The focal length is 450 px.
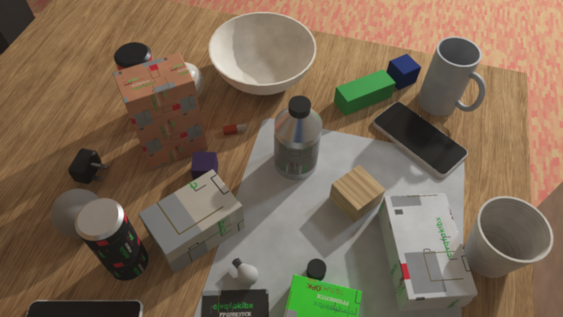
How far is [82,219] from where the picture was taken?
19.79 inches

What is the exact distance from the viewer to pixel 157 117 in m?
0.617

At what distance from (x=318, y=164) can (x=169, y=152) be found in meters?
0.228

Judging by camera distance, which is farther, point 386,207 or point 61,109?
point 61,109

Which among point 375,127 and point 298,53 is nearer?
point 375,127

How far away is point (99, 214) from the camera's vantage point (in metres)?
0.507

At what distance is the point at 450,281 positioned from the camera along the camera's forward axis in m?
0.559

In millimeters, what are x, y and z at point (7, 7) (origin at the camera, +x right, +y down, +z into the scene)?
(-1017, -560, 1683)

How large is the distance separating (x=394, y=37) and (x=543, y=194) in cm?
84.1

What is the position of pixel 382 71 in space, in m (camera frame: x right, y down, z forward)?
(0.174, -0.150, 0.781)

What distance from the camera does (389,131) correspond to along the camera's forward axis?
0.741m

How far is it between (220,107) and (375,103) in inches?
10.50

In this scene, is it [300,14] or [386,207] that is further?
[300,14]

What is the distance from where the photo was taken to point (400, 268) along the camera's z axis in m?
0.570

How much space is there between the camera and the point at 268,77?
81.2 cm

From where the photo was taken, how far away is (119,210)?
511 millimetres

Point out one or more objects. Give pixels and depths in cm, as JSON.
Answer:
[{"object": "cap", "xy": [316, 269], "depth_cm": 59.4}, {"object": "plug", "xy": [86, 166], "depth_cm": 66.4}, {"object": "cube", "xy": [203, 163], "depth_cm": 66.8}, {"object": "block", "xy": [364, 92], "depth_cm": 75.3}]

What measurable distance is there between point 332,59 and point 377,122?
0.172 metres
